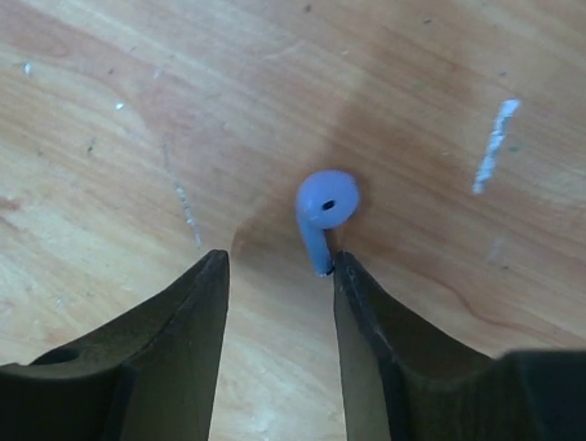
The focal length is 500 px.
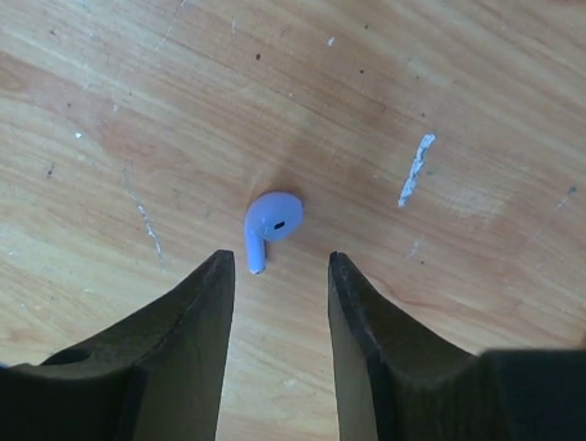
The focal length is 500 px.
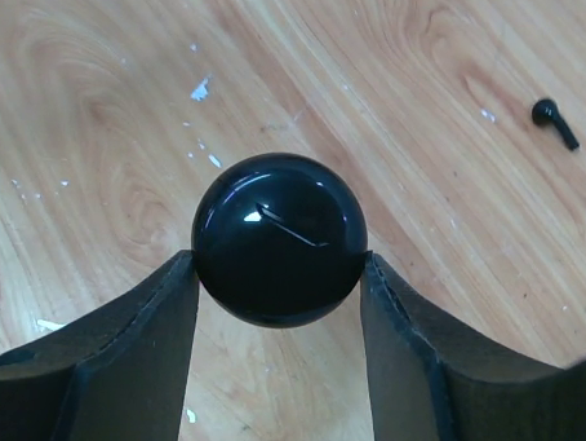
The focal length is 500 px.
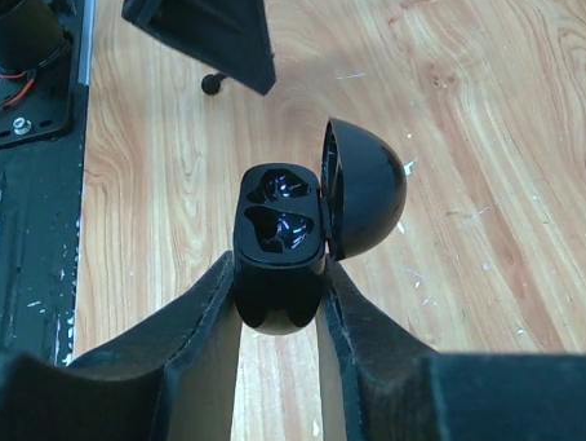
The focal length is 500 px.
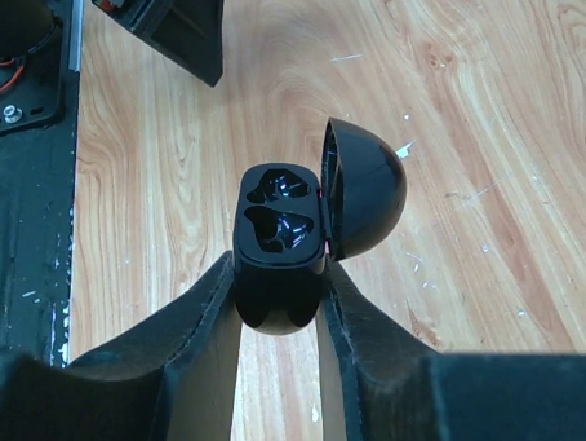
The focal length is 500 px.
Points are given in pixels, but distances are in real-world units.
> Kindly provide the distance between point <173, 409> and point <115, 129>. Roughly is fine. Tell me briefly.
Somewhere around 34 cm.
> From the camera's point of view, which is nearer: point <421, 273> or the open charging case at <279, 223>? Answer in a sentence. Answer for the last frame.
The open charging case at <279, 223> is nearer.
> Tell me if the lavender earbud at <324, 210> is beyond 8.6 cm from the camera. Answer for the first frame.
Yes.
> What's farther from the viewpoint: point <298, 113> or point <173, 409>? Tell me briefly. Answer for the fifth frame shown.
Farther: point <298, 113>
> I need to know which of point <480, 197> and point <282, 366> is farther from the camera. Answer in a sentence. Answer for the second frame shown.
The more distant is point <282, 366>.
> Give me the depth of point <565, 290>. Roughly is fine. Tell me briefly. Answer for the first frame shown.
14 cm, roughly.
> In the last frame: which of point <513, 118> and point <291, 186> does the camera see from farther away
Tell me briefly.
Point <513, 118>, I'd say.
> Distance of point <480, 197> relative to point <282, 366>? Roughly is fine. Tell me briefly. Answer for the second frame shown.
Somewhere around 10 cm.
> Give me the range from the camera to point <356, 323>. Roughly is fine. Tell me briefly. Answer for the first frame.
9 cm or so.
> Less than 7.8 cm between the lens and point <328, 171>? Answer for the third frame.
No.
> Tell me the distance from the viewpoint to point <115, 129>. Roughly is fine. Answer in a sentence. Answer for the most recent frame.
That's 38 cm.
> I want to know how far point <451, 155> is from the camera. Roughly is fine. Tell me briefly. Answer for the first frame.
Looks like 13 cm.
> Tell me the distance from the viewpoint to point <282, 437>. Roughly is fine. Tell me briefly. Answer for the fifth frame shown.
Somewhere near 26 cm.
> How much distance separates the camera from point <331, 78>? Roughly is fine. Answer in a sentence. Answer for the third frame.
That's 28 cm.
